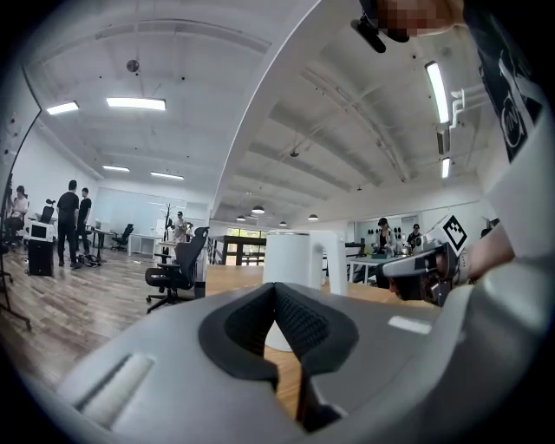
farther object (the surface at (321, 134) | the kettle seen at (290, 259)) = surface at (321, 134)
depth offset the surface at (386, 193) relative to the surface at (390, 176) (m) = 0.82
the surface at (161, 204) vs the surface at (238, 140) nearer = surface at (238, 140)
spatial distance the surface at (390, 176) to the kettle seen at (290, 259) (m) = 6.59
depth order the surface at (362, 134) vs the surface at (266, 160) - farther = surface at (266, 160)
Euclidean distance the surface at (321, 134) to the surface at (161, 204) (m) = 6.20
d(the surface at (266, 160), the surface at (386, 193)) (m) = 5.75
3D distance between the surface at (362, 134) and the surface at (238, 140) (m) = 3.25
